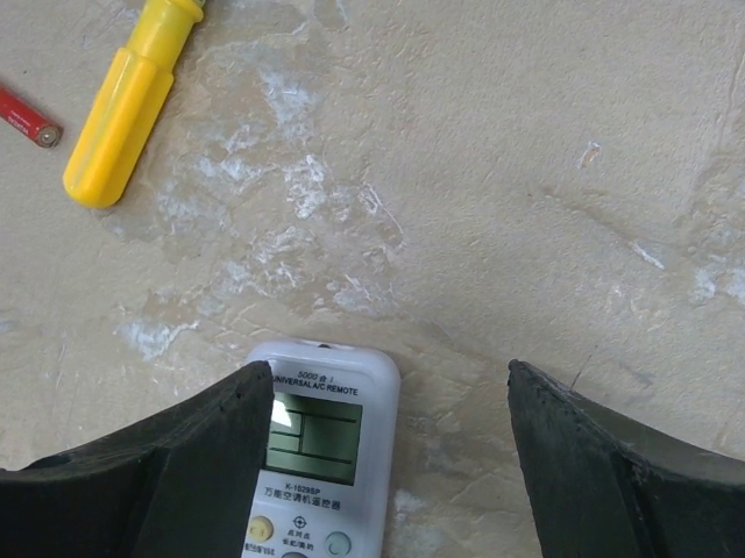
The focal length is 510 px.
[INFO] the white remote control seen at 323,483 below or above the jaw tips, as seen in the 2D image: below
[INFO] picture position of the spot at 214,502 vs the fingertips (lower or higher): lower
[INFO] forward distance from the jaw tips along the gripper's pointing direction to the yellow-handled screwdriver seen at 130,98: 83 mm
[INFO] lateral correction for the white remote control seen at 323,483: 21 mm left
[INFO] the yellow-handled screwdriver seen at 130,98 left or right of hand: left
